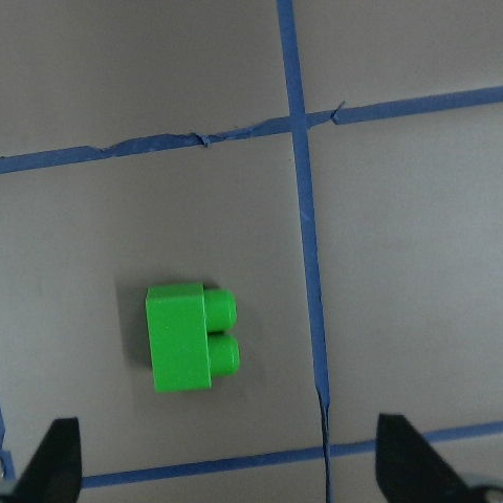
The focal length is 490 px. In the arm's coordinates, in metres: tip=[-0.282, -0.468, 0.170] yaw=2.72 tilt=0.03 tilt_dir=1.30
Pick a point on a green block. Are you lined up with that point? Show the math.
Green block: pixel (189, 316)
Going straight down, the gripper lands at: (207, 306)
Error right in the image ≈ -0.012 m
Error up in the image ≈ -0.005 m
Image right, in the arm's axes = (cos(yaw), sin(yaw)) = (cos(2.72), sin(2.72)) = (-0.912, 0.409)
Image up, in the arm's axes = (-sin(yaw), cos(yaw)) = (-0.409, -0.912)
Move = error right × image right + error up × image up = -0.012 × (-0.912, 0.409) + (-0.005) × (-0.409, -0.912) = (0.013, 0.000) m
New position = tip + move = (-0.282, -0.468) + (0.013, 0.000) = (-0.269, -0.468) m
Length of the move = √(0.013² + 0.000²) = 0.013 m
Lined up (within 0.02 m)? 0.013 < 0.02, so yes
